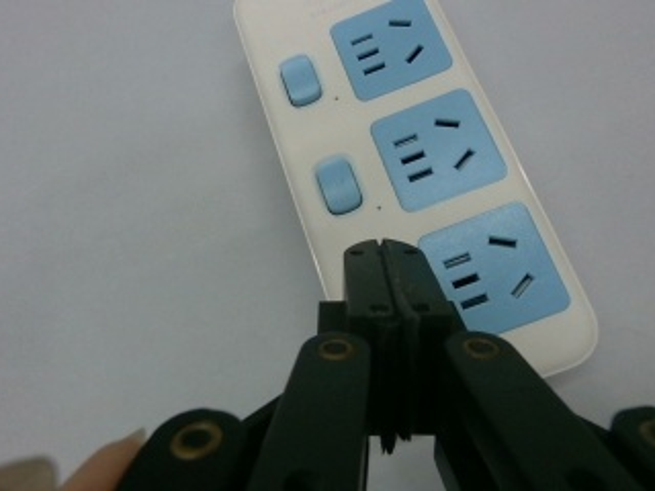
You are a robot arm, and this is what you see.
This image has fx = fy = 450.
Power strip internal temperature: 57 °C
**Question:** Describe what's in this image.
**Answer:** A black two-jaw gripper is held over a white power strip with blue sockets and switches on a plain light surface, with fingertips partly visible at the lower left.

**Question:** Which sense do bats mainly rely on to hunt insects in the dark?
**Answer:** Most insect-eating bats rely on hearing, using echolocation to find their prey.

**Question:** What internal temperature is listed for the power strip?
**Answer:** The power strip's internal temperature is listed as 57 °C.

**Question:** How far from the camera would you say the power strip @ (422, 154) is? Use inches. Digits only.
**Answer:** 5.6

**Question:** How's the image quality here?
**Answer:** Slightly soft, dim, even lighting

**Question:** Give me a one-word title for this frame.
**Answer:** Sockets

